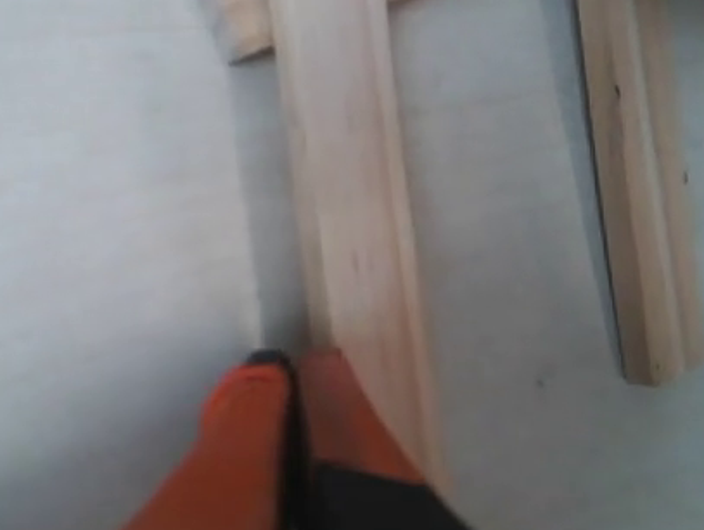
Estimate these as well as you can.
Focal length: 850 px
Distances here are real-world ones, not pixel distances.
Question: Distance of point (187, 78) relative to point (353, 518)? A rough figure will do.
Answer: 7 cm.

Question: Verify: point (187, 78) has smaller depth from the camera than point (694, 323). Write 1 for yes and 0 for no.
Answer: 1

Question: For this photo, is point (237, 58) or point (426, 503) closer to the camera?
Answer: Point (426, 503).

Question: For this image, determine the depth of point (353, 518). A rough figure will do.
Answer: 8 cm.

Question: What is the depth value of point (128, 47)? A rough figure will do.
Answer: 12 cm.

